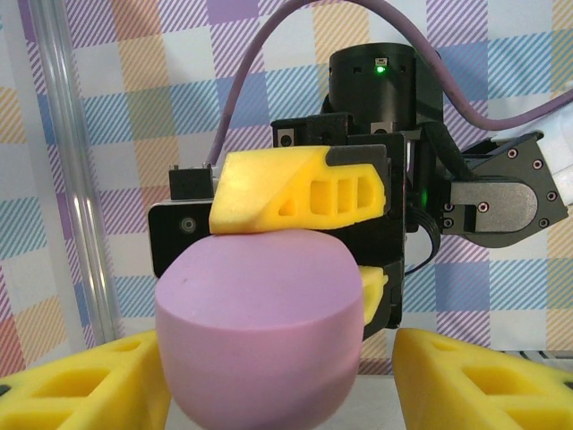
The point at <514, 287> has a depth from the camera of 58.8 cm.
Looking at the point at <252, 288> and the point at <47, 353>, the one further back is the point at <47, 353>.
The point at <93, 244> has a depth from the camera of 68.6 cm.
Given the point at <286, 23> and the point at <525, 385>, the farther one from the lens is the point at <286, 23>.
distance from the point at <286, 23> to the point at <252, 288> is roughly 61.4 cm
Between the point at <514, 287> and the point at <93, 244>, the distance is 77.2 cm.
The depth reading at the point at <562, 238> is 56.2 cm.
